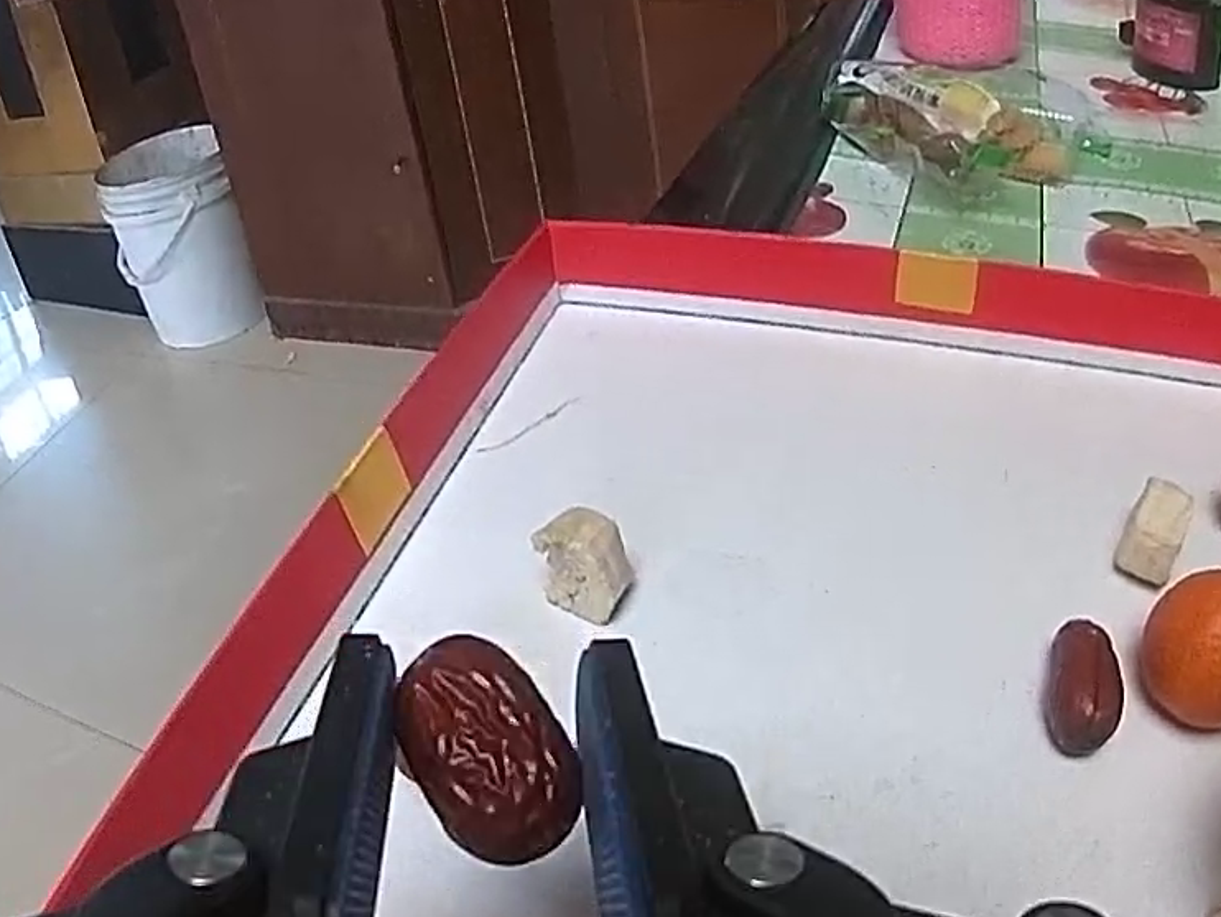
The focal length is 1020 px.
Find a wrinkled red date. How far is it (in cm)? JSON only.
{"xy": [481, 743], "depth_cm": 11.5}
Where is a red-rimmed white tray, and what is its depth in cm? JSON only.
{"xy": [866, 468], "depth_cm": 24.6}
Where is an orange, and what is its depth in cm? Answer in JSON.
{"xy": [1213, 646], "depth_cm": 15.3}
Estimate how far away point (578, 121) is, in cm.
157.2
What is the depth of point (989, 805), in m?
0.16
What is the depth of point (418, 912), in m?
0.17
